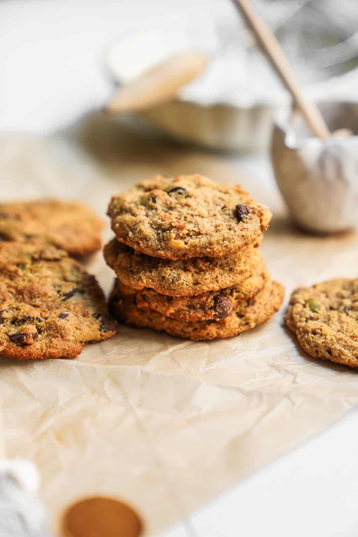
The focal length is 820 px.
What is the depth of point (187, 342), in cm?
37.2
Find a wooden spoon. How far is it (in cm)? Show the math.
Location: (158, 83)
Edges: (105, 110), (206, 56)
Size in the image = √((206 − 105)² + (110 − 56)²) = 115 px
Real size ≈ 7.2 cm
Distance from the camera = focal length × real size / size in the image = 820 × 7.2 / 115 = 51.3 cm
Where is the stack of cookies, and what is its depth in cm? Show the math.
Location: (189, 258)
Edges: (112, 198), (268, 318)
Size in the image = √((268 − 112)² + (318 − 198)²) = 197 px
Real size ≈ 8.7 cm
Distance from the camera = focal length × real size / size in the image = 820 × 8.7 / 197 = 36.2 cm
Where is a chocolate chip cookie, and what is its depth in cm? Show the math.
Location: (199, 328)
Edges: (114, 315), (277, 310)
Size in the image = √((277 − 114)² + (315 − 310)²) = 163 px
Real size ≈ 7.5 cm
Distance from the camera = focal length × real size / size in the image = 820 × 7.5 / 163 = 37.7 cm
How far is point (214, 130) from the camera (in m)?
0.54
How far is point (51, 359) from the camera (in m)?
0.36
